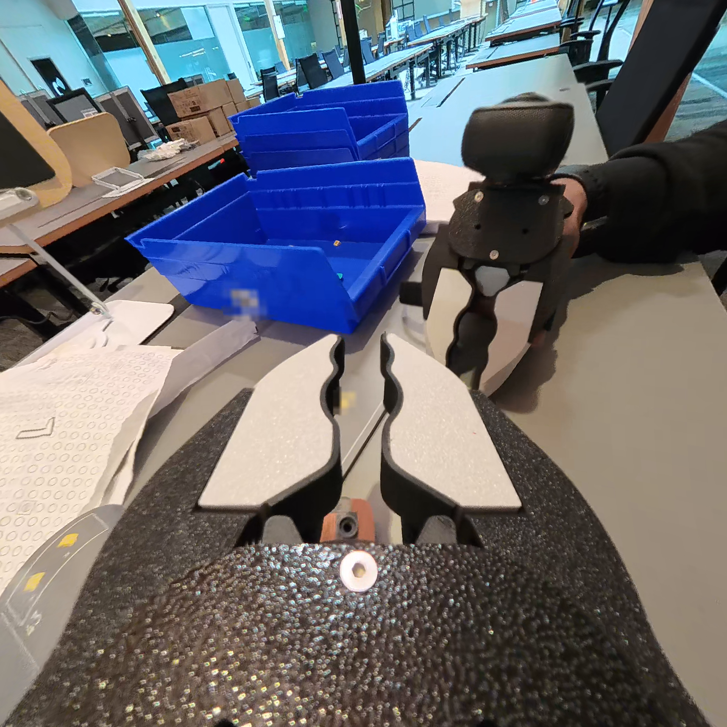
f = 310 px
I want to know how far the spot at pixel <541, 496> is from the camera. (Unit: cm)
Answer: Somewhere near 6.4 centimetres.
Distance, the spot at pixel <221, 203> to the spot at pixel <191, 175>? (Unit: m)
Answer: About 1.769 metres, straight-line.
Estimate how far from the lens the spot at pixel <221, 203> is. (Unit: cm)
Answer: 44.7 centimetres from the camera.
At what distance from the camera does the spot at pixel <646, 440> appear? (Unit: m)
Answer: Estimated at 0.194 metres.
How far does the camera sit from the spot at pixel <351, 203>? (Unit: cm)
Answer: The spot at pixel <351, 203> sits about 41.8 centimetres away.
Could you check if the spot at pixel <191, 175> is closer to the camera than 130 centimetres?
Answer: no
